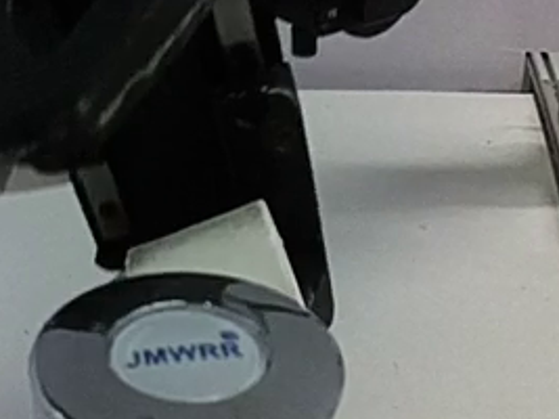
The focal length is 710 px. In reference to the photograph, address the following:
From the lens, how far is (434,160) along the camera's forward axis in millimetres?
693

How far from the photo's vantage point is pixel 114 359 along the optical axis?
0.229ft

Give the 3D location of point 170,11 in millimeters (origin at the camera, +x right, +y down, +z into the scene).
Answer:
(-15, -27, 94)

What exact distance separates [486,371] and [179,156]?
387mm

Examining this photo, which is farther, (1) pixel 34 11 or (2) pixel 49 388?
(1) pixel 34 11

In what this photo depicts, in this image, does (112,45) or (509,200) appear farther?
(509,200)

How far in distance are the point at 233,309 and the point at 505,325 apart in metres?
0.484

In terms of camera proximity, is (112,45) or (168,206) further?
(168,206)

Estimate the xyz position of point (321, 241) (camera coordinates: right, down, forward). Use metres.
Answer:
(0.011, 0.008, 0.186)

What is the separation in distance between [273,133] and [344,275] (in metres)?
0.426

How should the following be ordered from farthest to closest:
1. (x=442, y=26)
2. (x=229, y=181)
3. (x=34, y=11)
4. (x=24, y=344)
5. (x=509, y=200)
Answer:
1. (x=442, y=26)
2. (x=509, y=200)
3. (x=24, y=344)
4. (x=229, y=181)
5. (x=34, y=11)

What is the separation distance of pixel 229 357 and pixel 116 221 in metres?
0.122

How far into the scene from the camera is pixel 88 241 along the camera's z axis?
0.639m

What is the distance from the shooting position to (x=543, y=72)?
76.5 centimetres

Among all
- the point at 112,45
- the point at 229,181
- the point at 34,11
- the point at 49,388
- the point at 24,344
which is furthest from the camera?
the point at 24,344

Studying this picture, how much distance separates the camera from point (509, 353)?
0.506 m

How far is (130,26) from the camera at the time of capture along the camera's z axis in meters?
0.087

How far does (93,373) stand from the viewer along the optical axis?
6.7 centimetres

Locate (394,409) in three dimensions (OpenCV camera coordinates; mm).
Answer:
(82, 138, 480)

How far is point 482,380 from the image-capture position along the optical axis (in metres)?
0.492

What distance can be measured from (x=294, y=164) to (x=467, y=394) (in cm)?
36.3

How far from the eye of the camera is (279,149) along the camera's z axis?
170 millimetres

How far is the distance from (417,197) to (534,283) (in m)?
0.144
